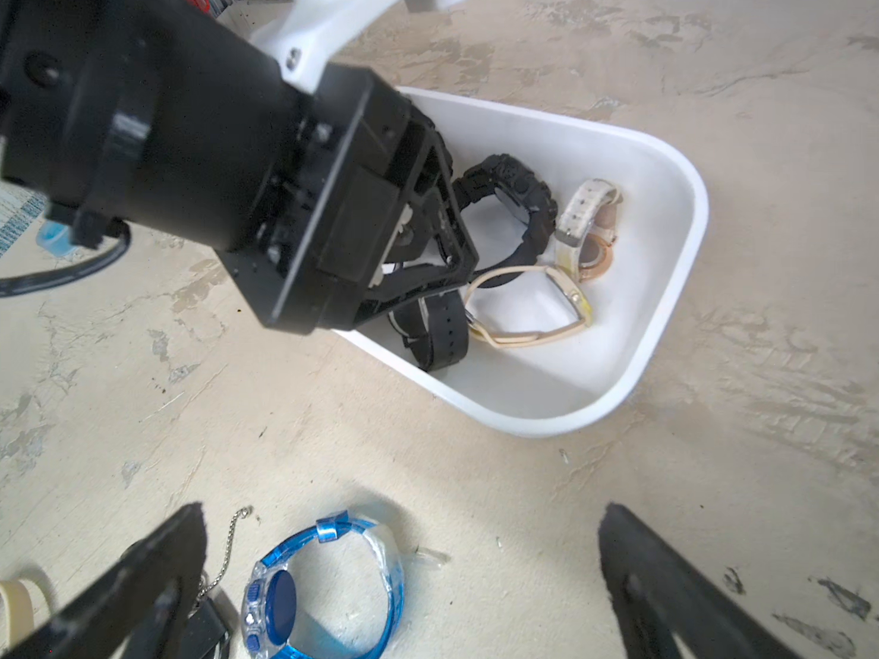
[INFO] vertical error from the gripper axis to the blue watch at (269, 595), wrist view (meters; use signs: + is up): -0.119
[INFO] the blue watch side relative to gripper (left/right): left
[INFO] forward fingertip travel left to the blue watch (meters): 0.054
